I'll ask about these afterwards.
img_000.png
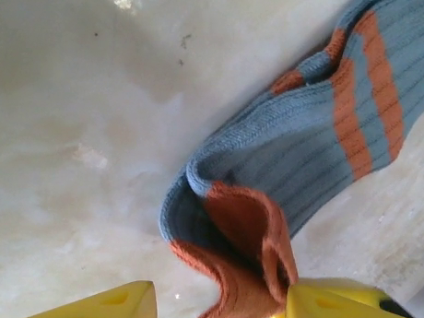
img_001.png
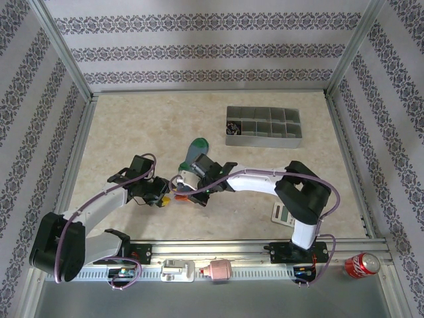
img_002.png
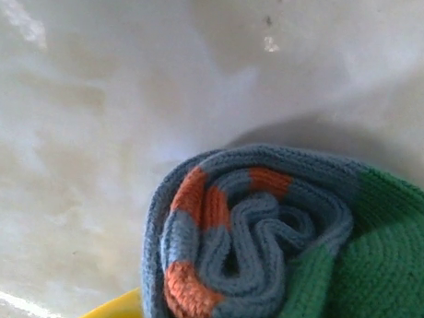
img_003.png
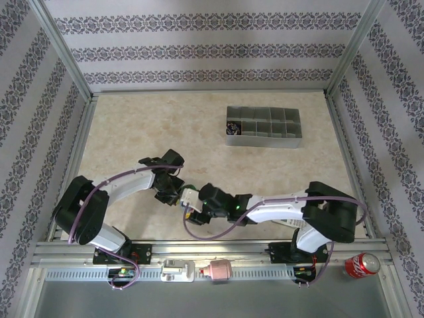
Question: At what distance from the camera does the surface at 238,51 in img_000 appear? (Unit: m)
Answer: About 0.105 m from the camera.

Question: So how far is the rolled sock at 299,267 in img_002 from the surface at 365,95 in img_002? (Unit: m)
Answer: Close to 0.041 m.

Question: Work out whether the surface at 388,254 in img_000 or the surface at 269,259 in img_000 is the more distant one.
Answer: That's the surface at 388,254 in img_000.

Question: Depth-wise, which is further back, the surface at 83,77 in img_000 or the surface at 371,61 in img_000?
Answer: The more distant is the surface at 371,61 in img_000.

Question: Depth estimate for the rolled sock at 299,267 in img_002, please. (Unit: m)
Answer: It's 0.074 m away.

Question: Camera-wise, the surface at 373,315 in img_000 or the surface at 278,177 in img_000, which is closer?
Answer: It's the surface at 373,315 in img_000.

